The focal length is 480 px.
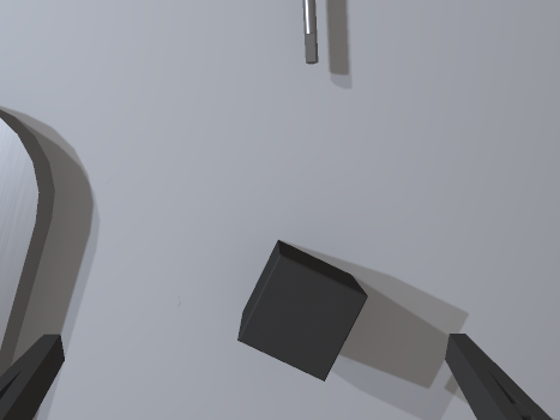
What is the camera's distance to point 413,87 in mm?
184

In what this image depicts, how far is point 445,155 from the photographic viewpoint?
0.611ft

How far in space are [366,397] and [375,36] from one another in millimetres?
142

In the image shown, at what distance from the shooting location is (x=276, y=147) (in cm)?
18.5

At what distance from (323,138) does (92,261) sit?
0.103 m

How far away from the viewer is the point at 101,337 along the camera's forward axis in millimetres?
190

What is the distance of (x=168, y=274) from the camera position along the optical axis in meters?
0.188

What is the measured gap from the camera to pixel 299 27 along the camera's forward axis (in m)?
0.181

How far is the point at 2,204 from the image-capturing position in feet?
0.595

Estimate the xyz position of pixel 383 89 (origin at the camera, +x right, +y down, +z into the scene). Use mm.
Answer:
(39, -46, 184)

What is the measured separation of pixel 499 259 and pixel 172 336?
0.438 feet

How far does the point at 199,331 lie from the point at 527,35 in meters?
0.170

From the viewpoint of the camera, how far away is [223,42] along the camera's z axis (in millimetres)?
181

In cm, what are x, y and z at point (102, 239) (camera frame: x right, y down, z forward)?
(-7.0, 1.2, 18.6)

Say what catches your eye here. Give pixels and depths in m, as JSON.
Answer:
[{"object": "block", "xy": [301, 311], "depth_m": 0.158}]
